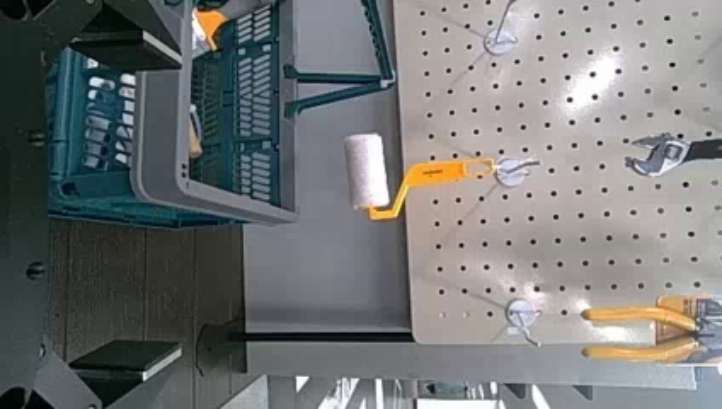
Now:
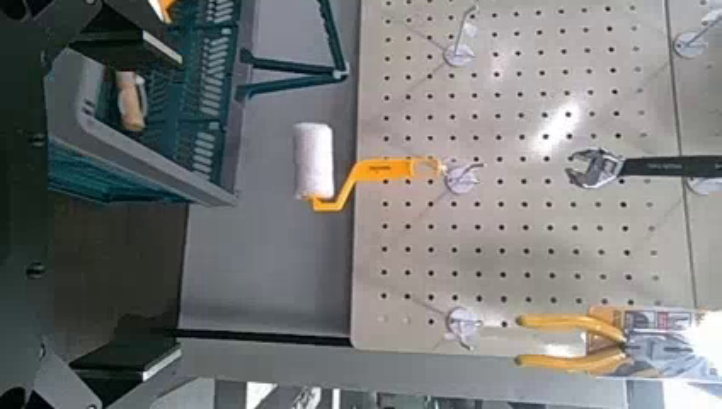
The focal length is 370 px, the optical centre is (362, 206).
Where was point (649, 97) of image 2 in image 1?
[712, 68]
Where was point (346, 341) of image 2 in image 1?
[408, 336]
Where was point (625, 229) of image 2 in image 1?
[689, 210]
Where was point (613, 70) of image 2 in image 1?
[670, 41]
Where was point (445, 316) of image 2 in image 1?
[503, 308]
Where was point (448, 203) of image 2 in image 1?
[499, 197]
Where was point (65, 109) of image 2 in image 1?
[166, 176]
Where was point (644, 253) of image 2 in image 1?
[709, 233]
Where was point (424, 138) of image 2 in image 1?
[470, 133]
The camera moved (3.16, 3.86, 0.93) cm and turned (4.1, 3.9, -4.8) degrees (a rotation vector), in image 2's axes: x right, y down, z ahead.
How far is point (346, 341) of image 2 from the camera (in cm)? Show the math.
Same point in image 1: (408, 336)
Lens distortion: small
With the camera's turn undone = (408, 336) rotated by (-4.1, -3.9, 4.8) degrees = (371, 368)
Shift in y = 368 - 341 = 27 px
Pixels from centre = 368 - 206 = 162 px
Depth = (focal length * move down - pixels from centre * move ahead) / shift = (370 * 3.86 - 162 * 0.93) / 27 = (1428.2 - 150.66) / 27 = 1277.54 / 27 = 47.3 cm
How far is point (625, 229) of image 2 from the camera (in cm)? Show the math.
Same point in image 1: (689, 210)
Lens distortion: small
With the camera's turn undone = (689, 210) rotated by (-4.1, -3.9, 4.8) degrees = (646, 261)
Shift in y = 261 - 229 = 32 px
Pixels from centre = 261 - 206 = 55 px
Depth = (focal length * move down - pixels from centre * move ahead) / shift = (370 * 3.86 - 55 * 0.93) / 32 = (1428.2 - 51.15) / 32 = 1377.05 / 32 = 43.0 cm
